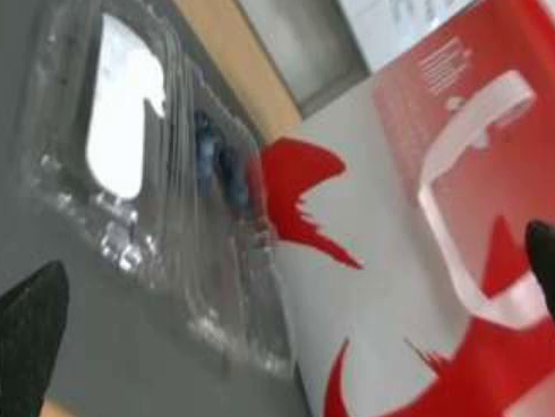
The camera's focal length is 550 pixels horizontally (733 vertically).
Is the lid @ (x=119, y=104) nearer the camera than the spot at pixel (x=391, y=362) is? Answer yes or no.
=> yes
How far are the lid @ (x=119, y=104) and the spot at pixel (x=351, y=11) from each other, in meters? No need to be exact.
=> 2.92 meters
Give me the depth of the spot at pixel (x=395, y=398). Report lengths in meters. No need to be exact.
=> 0.45 meters
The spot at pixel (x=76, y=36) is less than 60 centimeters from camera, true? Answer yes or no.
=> yes
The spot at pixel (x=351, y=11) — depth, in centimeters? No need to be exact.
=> 312 centimeters
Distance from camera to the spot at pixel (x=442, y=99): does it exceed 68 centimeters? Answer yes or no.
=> no
